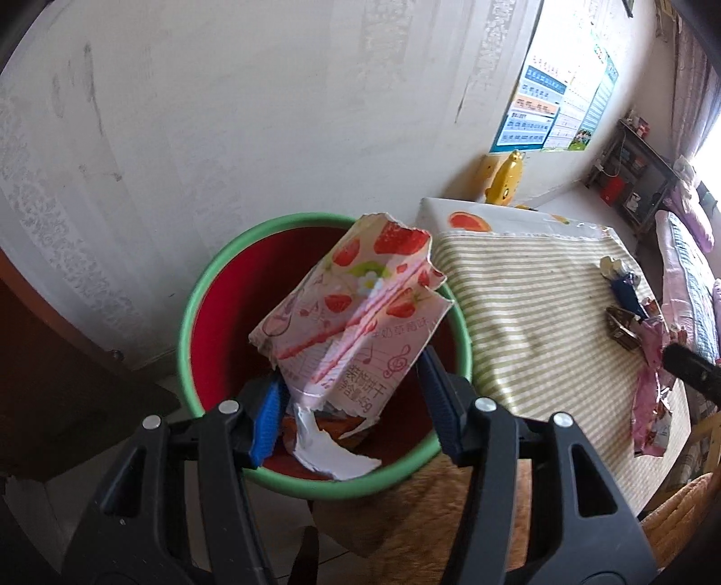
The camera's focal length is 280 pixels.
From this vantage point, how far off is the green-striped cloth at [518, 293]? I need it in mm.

Approximately 287 mm.

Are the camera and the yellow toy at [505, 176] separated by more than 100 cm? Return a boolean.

False

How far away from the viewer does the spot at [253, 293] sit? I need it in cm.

Approximately 28 cm.

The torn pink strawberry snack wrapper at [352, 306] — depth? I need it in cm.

Approximately 9 cm.

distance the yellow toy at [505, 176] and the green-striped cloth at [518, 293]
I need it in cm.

Approximately 48 cm.

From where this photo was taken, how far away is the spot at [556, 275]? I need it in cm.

Approximately 31 cm.

